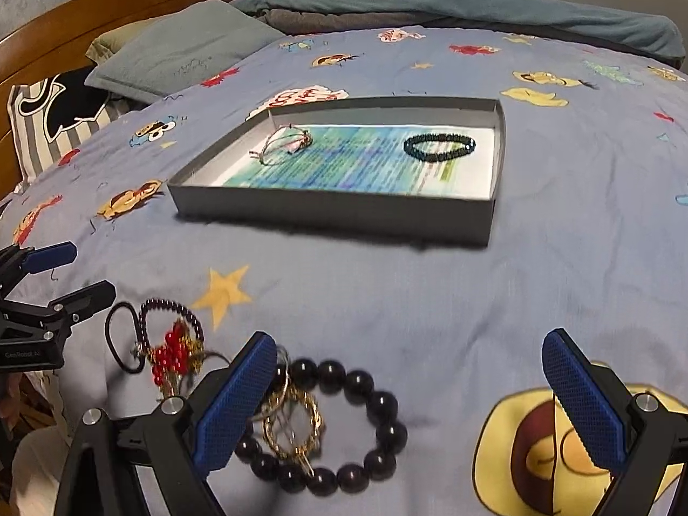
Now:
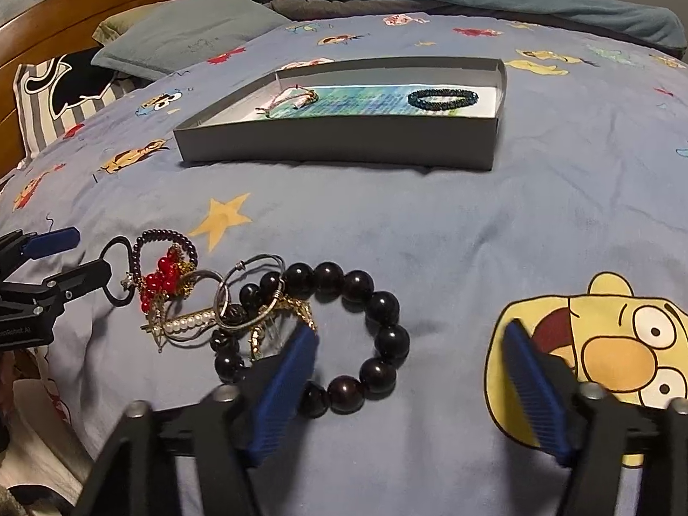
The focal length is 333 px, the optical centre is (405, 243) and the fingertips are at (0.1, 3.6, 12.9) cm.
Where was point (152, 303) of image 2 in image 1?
[164, 377]
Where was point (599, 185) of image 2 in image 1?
[595, 257]
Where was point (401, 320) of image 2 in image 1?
[399, 416]
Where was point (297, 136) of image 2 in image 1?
[291, 205]
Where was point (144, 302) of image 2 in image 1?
[156, 376]
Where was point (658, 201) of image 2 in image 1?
[652, 271]
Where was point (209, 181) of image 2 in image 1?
[206, 245]
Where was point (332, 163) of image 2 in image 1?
[328, 233]
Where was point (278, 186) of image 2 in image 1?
[276, 260]
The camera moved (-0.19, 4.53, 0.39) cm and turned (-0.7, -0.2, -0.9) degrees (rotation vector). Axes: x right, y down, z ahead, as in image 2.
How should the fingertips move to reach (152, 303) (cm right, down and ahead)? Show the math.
In image 1: (164, 377)
Lens distortion: too large to triangulate
Depth by eye ≈ 15.4 cm
Right of the camera ≈ -15.1 cm
Down from the camera ≈ 3.5 cm
Offset = (right, down, depth) - fingertips = (-15.1, 3.5, 15.4) - (0.1, 3.6, 12.9) = (-15.2, -0.1, 2.5) cm
Between the fingers? no
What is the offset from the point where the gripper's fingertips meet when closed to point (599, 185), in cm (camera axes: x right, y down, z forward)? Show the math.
In image 1: (595, 257)
Lens distortion: too large to triangulate
Depth by eye ≈ 18.3 cm
Right of the camera ≈ 12.3 cm
Down from the camera ≈ -3.7 cm
Offset = (right, down, depth) - fingertips = (12.3, -3.7, 18.3) - (0.1, 3.6, 12.9) = (12.2, -7.3, 5.4) cm
Between the fingers? no
